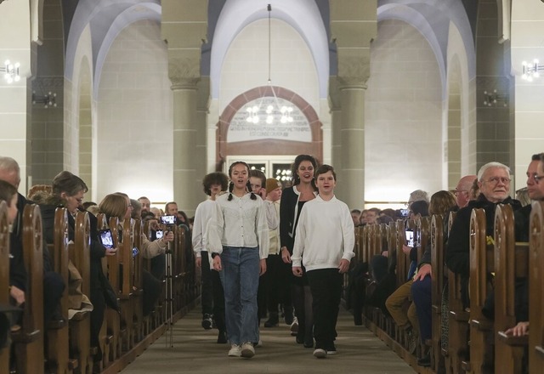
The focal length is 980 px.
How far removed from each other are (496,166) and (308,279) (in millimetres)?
2634

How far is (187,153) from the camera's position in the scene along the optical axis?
666 inches

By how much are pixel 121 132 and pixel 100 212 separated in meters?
17.0

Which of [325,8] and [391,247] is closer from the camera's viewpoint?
[391,247]

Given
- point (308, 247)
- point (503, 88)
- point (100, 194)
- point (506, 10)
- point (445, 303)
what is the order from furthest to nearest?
point (100, 194), point (503, 88), point (506, 10), point (308, 247), point (445, 303)

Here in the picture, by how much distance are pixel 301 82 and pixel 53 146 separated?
814 centimetres

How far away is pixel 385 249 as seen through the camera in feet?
32.2

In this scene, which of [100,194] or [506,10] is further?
[100,194]

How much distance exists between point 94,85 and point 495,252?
66.3 ft

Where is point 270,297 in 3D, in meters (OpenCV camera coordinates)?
(-0.01, 1.19, 10.54)

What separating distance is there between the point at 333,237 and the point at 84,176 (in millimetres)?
16645

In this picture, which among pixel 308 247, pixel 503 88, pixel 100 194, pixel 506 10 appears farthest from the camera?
pixel 100 194

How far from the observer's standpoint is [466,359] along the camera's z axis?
585 cm

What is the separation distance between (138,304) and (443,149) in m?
16.9

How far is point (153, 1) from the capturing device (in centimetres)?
2175

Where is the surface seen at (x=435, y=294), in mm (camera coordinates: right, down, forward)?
(1095, 720, 6590)

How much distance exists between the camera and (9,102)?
15.0m

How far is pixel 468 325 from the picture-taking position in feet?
19.1

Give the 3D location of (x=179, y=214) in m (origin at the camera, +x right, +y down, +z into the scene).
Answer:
(-1.33, 0.40, 14.23)

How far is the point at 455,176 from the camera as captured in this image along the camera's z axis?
2295 cm

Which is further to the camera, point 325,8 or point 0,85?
point 325,8

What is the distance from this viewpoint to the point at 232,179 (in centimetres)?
817

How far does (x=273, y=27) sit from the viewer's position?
25.1 meters
